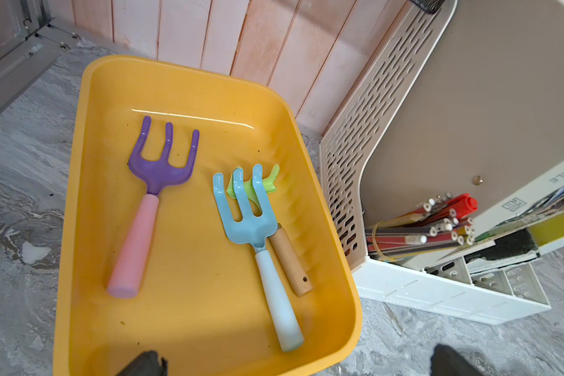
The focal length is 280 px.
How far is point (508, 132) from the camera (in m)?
0.225
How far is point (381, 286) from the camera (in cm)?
34.4
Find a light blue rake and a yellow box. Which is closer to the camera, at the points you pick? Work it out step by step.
Light blue rake: pixel (248, 226), depth ~ 33.8 cm
Yellow box: pixel (196, 312), depth ~ 28.0 cm
Compare the depths: 28.0 < 33.8
Closer to the camera: yellow box
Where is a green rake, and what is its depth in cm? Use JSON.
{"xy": [273, 174], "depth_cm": 38.4}
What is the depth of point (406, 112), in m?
0.321
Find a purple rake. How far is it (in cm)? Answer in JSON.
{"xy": [159, 166], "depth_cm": 33.3}
